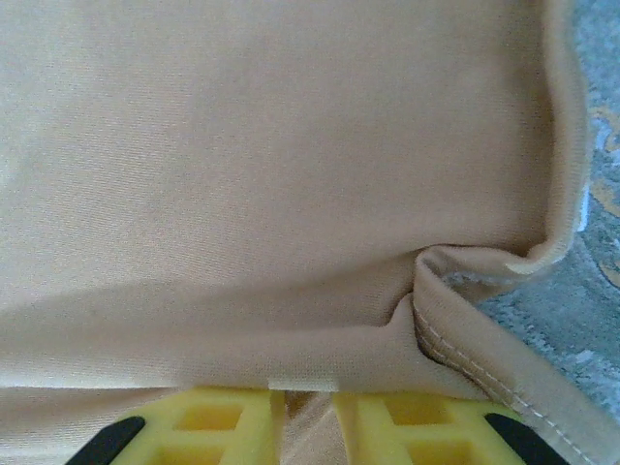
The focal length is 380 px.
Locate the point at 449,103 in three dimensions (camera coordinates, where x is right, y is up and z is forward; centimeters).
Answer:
(2.6, 2.4, 7.1)

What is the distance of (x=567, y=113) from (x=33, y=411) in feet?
0.447

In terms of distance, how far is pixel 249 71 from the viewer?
0.076m

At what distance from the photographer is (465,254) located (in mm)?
75

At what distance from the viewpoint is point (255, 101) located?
7.7 cm

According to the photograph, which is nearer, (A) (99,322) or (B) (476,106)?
(B) (476,106)

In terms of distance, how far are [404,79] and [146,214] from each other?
0.210 feet

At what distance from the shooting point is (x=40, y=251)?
9.7 centimetres

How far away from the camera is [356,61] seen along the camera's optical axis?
72 millimetres

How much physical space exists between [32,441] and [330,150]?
0.332 ft

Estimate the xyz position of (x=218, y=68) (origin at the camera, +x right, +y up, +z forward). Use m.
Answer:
(-0.019, 0.034, 0.077)

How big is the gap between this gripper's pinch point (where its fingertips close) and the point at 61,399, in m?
0.064

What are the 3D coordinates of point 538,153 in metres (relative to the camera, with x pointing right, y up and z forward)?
(0.043, 0.015, 0.071)

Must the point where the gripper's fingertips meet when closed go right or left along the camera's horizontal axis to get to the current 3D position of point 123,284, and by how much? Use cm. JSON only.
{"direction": "left", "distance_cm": 4.7}

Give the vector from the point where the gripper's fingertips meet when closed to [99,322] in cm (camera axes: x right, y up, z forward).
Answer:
(-5.4, 1.3, 0.0)

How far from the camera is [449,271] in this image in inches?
3.05

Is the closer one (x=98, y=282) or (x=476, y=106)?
(x=476, y=106)

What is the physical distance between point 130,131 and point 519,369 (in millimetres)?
94

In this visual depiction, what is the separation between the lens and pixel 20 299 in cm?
10.0

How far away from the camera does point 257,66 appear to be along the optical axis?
75 millimetres

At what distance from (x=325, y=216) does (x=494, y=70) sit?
42 mm

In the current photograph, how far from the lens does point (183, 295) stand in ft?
0.295

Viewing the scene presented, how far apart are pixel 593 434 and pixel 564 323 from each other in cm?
2.1
